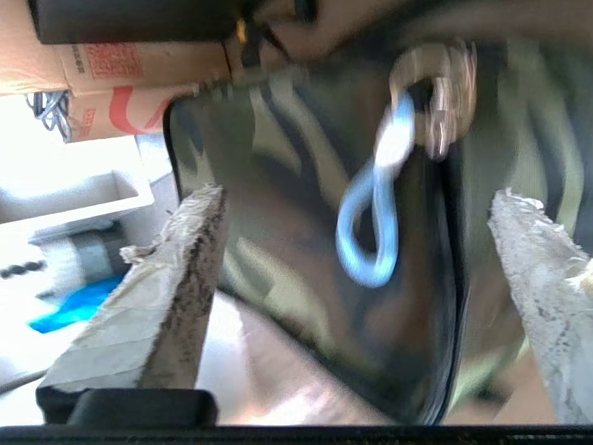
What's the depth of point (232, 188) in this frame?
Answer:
about 12.6 inches
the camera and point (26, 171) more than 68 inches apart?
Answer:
nope
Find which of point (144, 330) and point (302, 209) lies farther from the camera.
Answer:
point (302, 209)
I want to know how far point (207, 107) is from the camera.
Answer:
about 12.8 inches
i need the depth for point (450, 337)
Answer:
about 7.2 inches
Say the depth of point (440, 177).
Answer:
about 6.6 inches
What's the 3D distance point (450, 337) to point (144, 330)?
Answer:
about 6.0 inches
